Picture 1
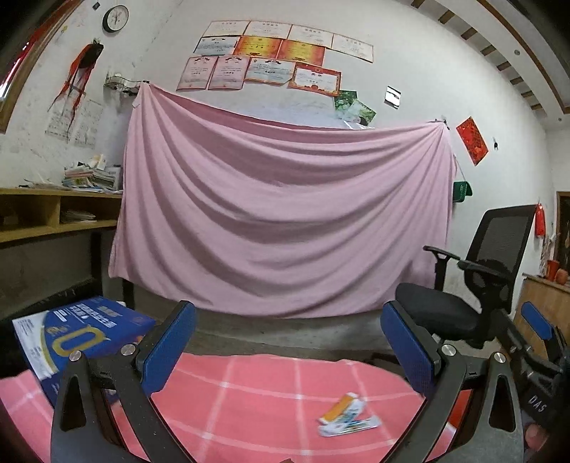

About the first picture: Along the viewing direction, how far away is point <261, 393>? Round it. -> 24 cm
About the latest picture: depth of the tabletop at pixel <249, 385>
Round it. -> 25 cm
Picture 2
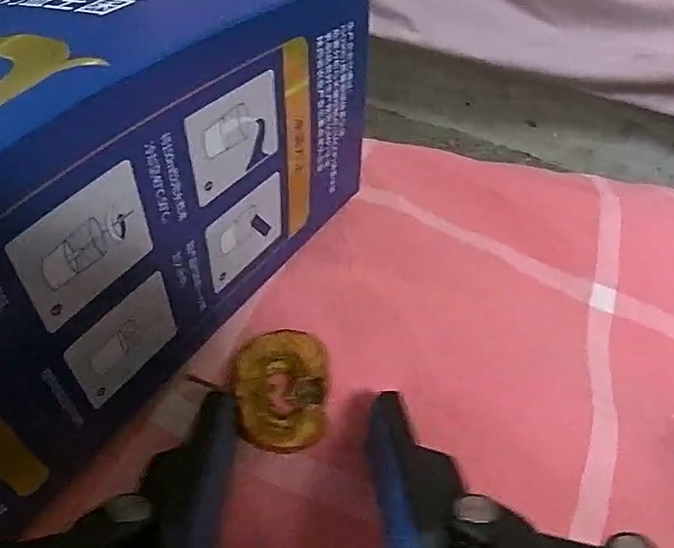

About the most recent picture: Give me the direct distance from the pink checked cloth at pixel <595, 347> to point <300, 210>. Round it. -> 10 cm
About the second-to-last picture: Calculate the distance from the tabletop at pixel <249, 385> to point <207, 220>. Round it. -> 81 cm
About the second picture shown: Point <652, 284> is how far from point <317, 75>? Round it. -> 14 cm
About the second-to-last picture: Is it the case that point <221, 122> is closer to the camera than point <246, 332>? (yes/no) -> yes
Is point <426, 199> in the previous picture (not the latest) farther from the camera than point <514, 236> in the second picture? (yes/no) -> yes
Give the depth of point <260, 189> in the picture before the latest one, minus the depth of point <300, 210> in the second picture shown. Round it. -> 84 cm
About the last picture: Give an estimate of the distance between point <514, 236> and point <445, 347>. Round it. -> 6 cm
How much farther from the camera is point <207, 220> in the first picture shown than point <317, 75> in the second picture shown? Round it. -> 83 cm
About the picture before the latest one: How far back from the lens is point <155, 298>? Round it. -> 103 cm
